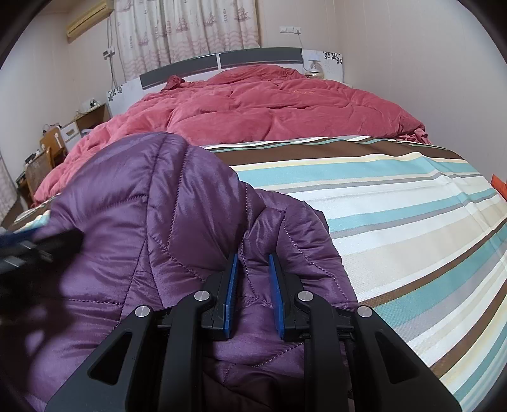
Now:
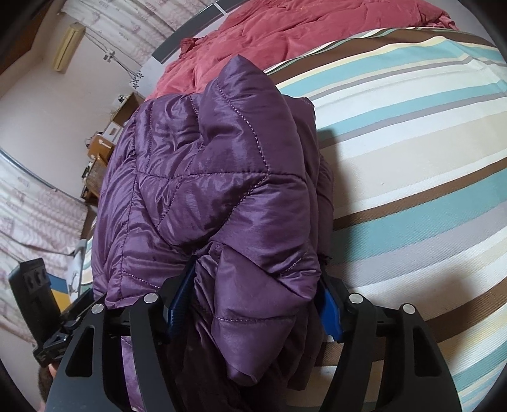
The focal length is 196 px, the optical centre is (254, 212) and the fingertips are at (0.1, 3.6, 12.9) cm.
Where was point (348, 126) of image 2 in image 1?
[335, 225]
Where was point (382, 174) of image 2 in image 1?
[364, 274]
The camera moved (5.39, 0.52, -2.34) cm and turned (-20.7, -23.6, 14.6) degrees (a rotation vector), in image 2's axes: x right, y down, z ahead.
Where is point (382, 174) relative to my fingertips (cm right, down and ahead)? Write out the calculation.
Same point in image 1: (364, 274)
Lens distortion: noticeable, but triangulation still works here
Without the rotation = (364, 274) rotated by (20.7, 23.6, -14.6) degrees = (516, 157)
Parallax in x = 516 − 382 = 134 px
Pixels from centre = 516 − 254 = 262 px
Depth = (focal length × move right − pixels from centre × move ahead) / parallax = (196 × 5.39 − 262 × (-2.34)) / 134 = (1056.44 − (-613.08)) / 134 = 1669.52 / 134 = 12.5 cm
Right of the camera ≈ 9.9 cm
Down from the camera ≈ -2.9 cm
From the fingertips = (right, down, depth) − fingertips = (9.9, -2.9, 12.5) − (0.1, 3.6, 12.9) = (9.8, -6.5, -0.4) cm
Between the fingers? no
